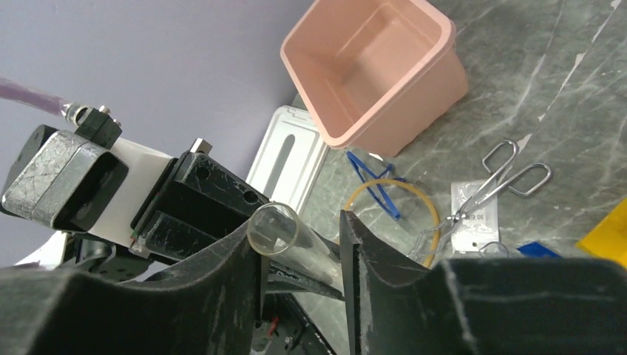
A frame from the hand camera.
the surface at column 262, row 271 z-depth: 12.3 centimeters
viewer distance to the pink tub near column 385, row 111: 40.5 centimeters
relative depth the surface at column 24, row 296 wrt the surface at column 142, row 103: -58.2 centimeters
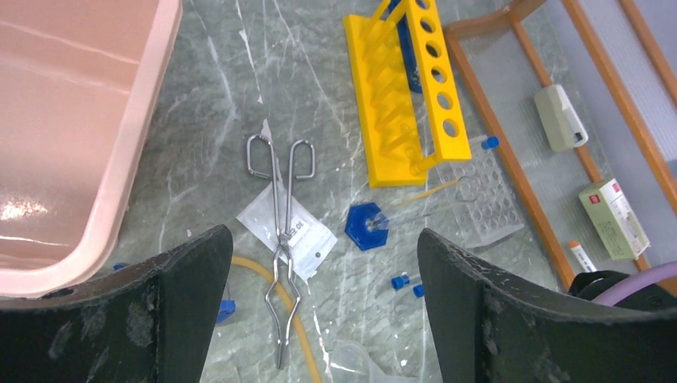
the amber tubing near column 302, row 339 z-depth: 33.6 centimeters
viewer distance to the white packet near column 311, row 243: 36.6 centimeters
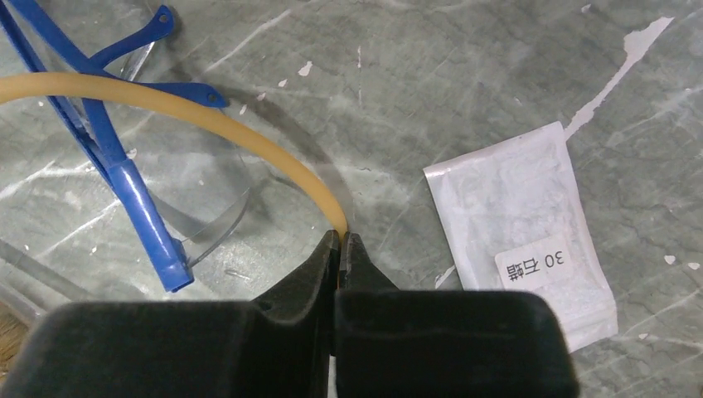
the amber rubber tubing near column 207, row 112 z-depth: 11.9 centimeters
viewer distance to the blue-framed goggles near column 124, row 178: 11.0 centimeters
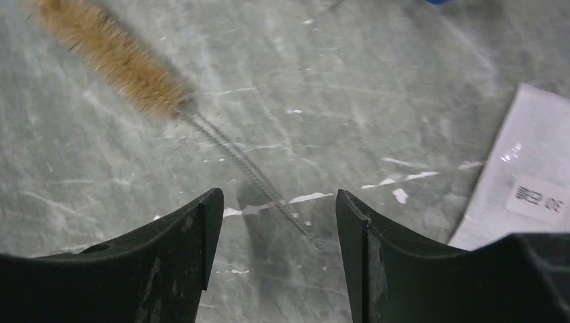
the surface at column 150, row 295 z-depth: 7.3 centimeters
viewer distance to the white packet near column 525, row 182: 15.2 centimeters
